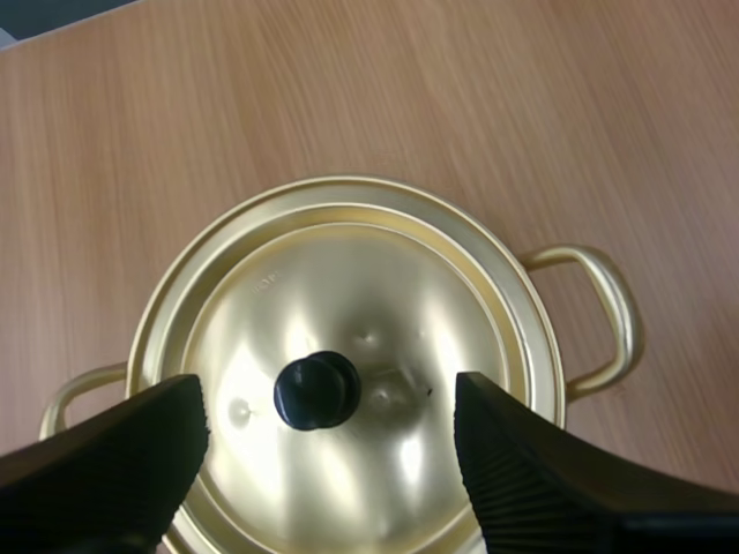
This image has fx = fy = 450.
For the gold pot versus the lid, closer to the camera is the gold pot.
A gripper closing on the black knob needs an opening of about 3.0 cm.
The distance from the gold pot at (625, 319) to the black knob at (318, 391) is 10.1 cm.
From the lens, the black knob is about 14.3 cm away.
